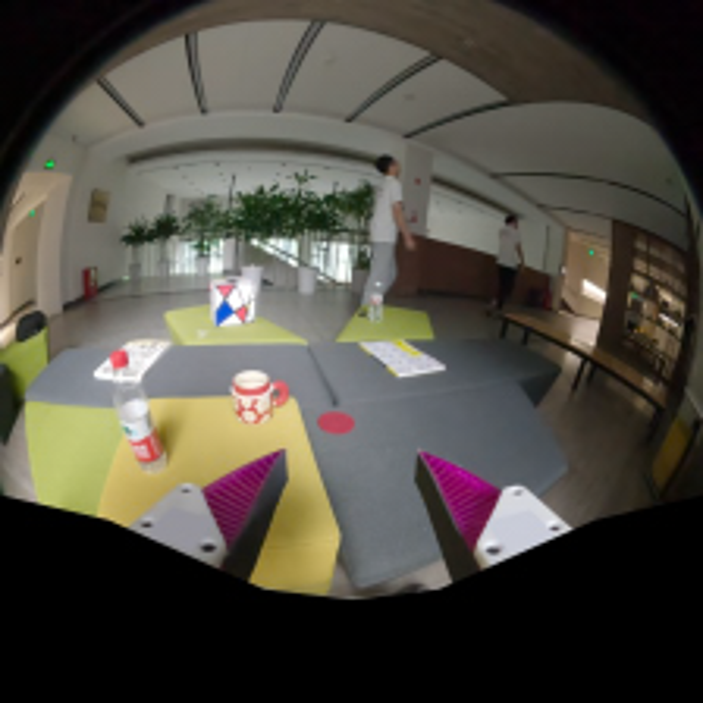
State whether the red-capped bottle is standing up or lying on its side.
Standing upright

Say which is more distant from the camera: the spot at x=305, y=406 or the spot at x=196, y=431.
The spot at x=305, y=406

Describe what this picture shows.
A gripper with two magenta-lined fingers faces grey, yellow and green padded seating holding a mug, a bottle and printed papers, in an indoor lobby with tall plants and two people in the background.

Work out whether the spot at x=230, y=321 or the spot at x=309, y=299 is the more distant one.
The spot at x=309, y=299

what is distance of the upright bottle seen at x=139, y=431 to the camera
322 millimeters

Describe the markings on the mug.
Red and white pattern

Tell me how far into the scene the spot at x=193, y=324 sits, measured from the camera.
1246 millimeters

